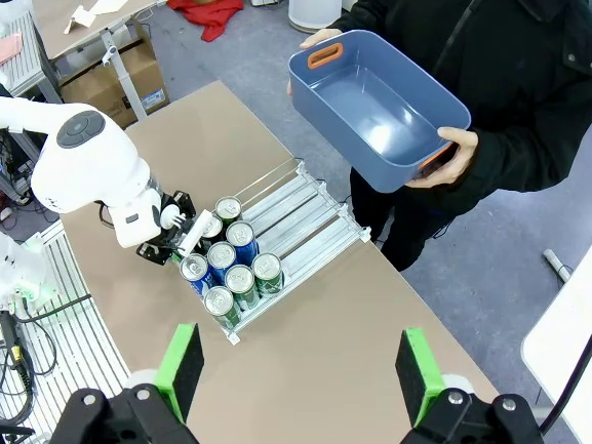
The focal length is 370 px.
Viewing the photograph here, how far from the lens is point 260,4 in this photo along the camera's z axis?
2.650 m

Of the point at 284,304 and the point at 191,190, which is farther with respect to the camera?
the point at 191,190

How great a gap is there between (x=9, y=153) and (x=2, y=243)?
1.476 m

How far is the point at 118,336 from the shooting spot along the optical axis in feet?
2.332

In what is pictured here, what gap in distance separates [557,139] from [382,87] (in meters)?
0.346

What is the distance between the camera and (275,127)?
2.094m

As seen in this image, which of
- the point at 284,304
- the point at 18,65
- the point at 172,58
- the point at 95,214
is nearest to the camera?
the point at 284,304

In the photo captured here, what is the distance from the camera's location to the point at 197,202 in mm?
859

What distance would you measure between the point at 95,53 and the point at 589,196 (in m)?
3.345

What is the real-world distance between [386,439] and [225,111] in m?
0.907

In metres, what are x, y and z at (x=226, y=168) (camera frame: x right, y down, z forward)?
(-0.173, -0.133, 0.903)

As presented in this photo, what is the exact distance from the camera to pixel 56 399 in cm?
74.6

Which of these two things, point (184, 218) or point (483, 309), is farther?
point (483, 309)

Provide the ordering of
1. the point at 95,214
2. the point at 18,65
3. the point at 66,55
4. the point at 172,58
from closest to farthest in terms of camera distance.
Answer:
the point at 95,214, the point at 18,65, the point at 66,55, the point at 172,58

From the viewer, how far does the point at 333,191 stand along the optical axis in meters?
1.921

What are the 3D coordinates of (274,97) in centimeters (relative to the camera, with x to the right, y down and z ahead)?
(-13.2, -77.0, 220.1)

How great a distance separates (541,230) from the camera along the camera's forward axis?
1.836m

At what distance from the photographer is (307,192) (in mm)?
867

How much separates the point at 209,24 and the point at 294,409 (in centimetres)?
274.6

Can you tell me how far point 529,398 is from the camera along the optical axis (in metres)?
1.424

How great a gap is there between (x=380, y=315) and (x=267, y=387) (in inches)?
10.78

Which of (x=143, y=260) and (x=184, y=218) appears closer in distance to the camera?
(x=184, y=218)

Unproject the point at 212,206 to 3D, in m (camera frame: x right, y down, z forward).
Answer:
(-0.195, -0.037, 0.852)
